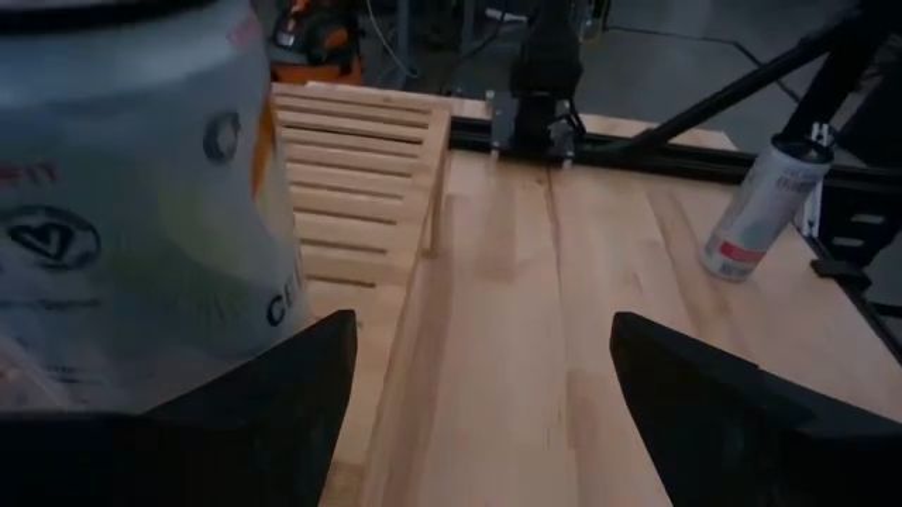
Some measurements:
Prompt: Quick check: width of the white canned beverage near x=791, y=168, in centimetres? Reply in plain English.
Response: Side to side, the width of the white canned beverage near x=791, y=168 is about 5.7 cm.

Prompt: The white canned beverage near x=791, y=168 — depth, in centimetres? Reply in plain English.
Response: The z-distance from the camera to the white canned beverage near x=791, y=168 is 41.9 cm.

